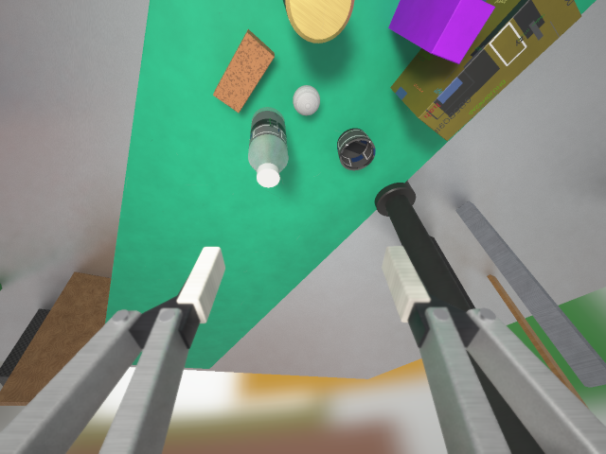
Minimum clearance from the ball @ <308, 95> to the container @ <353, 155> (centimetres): 7.3 centimeters
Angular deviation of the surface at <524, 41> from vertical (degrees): 90 degrees
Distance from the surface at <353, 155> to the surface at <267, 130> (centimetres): 20.0 centimeters
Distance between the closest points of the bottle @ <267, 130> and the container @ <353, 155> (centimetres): 9.9 centimeters
